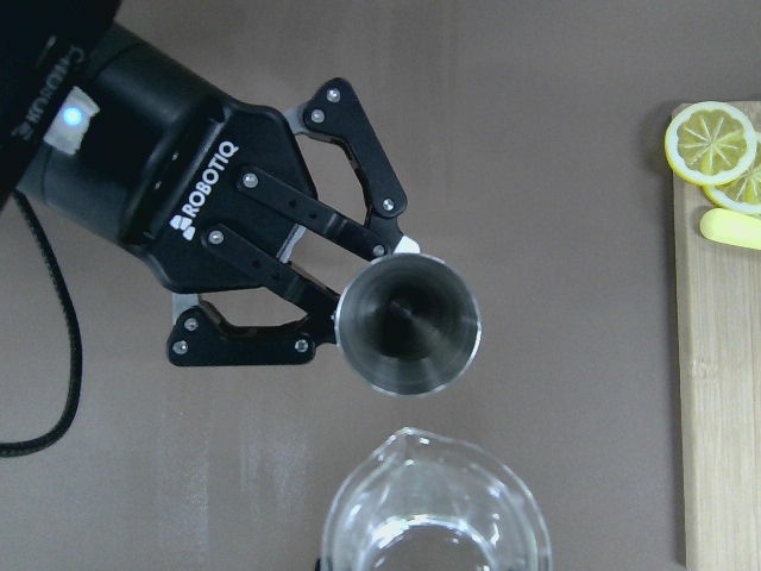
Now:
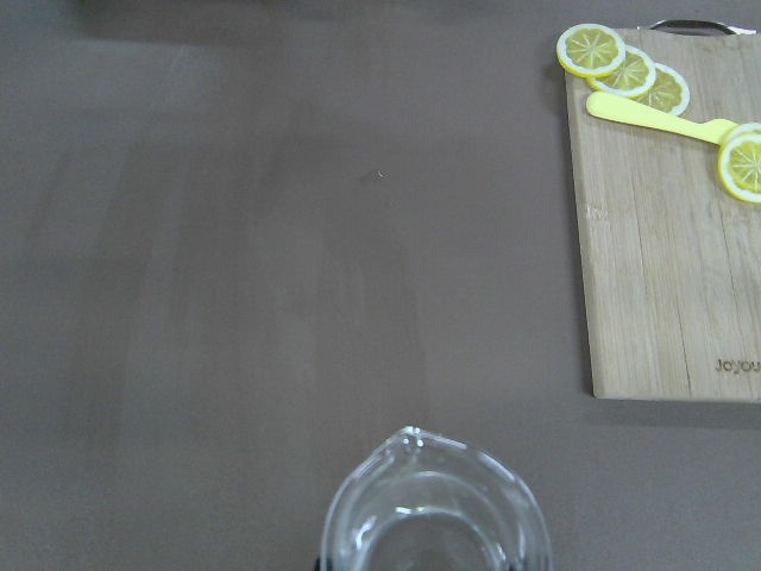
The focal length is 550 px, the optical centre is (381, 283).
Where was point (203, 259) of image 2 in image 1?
[267, 424]
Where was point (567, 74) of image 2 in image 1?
[677, 178]
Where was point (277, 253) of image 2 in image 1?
[342, 415]
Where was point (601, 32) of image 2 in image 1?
[725, 116]
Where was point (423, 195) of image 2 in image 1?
[498, 339]
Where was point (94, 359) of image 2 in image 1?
[176, 532]
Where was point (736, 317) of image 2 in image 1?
out of view
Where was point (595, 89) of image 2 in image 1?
[713, 203]
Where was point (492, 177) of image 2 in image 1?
[579, 313]
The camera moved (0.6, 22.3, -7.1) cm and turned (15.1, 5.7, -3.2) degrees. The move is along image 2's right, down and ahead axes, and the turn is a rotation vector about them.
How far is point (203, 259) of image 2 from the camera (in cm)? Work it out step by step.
Match in image 1: (267, 424)
Lens distortion: small
With the camera's turn undone = (267, 424) rotated by (-15.1, -5.7, 3.2) degrees = (178, 591)
Parallax in y = 591 − 259 = 332 px
Pixels from centre = 591 − 283 = 308 px
Depth = (focal length × move down − pixels from centre × move ahead) / parallax = (550 × 22.3 − 308 × (-7.1)) / 332 = (12265 − (-2186.8)) / 332 = 14451.8 / 332 = 43.5 cm
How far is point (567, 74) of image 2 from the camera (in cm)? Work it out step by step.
Match in image 1: (677, 178)
Lens distortion: small
With the camera's turn undone = (677, 178) rotated by (-15.1, -5.7, 3.2) degrees = (608, 340)
Parallax in y = 340 − 74 = 266 px
Pixels from centre = 340 − 283 = 57 px
Depth = (focal length × move down − pixels from centre × move ahead) / parallax = (550 × 22.3 − 57 × (-7.1)) / 266 = (12265 − (-404.7)) / 266 = 12669.7 / 266 = 47.6 cm
